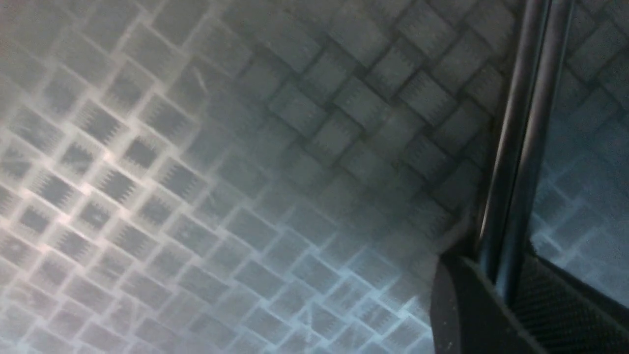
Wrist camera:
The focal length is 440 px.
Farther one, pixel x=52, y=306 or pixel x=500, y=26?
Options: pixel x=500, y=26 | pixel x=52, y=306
pixel x=52, y=306
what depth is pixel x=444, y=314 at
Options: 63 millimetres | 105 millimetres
105 millimetres
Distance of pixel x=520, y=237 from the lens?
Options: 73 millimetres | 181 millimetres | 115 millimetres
115 millimetres
